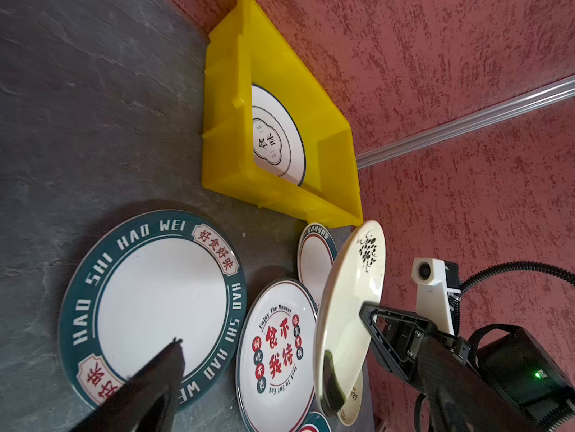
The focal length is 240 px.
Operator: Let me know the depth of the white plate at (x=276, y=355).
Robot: Its depth is about 37.0 centimetres.
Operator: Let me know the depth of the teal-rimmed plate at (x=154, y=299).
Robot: Its depth is about 24.8 centimetres.
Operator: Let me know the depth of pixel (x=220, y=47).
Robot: Its depth is about 34.0 centimetres.
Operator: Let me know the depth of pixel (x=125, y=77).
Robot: Its depth is about 27.3 centimetres.
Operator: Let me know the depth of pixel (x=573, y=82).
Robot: Its depth is about 52.5 centimetres.
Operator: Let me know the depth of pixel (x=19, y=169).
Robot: Its depth is about 19.6 centimetres.
